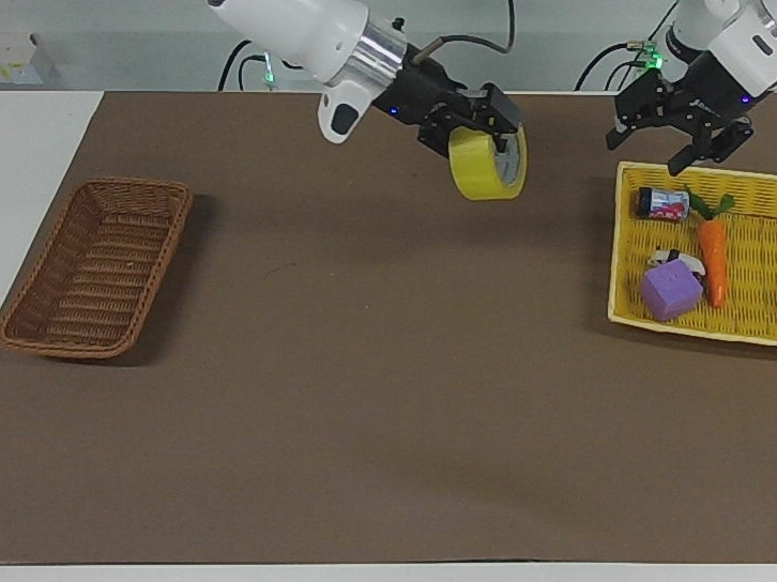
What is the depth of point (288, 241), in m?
1.047
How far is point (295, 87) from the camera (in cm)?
134.7
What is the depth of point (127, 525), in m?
0.799
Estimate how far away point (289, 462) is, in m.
0.845
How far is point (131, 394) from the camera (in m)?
0.895
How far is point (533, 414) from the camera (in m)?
0.885
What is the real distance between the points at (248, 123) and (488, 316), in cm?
58.5
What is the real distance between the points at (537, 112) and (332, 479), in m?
0.717
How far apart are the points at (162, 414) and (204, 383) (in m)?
0.064
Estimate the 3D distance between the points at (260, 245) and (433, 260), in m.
0.278
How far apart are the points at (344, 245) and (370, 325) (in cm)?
15.1
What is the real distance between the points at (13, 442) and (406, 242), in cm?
58.2
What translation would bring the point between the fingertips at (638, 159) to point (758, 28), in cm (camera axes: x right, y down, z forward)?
6.5, -10.2, -17.2
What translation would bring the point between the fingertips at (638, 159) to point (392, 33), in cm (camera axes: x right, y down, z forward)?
-26.5, -11.2, -11.7
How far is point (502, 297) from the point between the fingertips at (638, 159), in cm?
34.0
